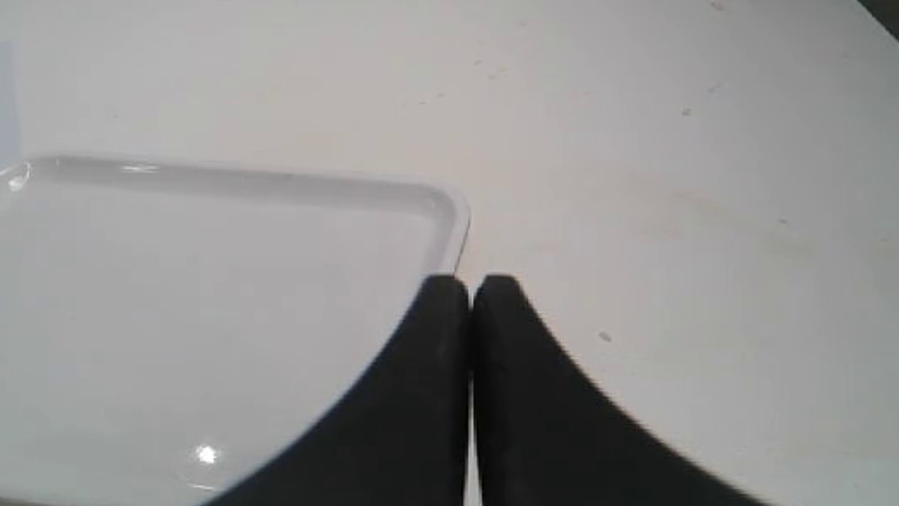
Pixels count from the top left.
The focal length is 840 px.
The tray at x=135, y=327, left or right of the fingertips, and how much? No need to be exact. -> 139 mm left.
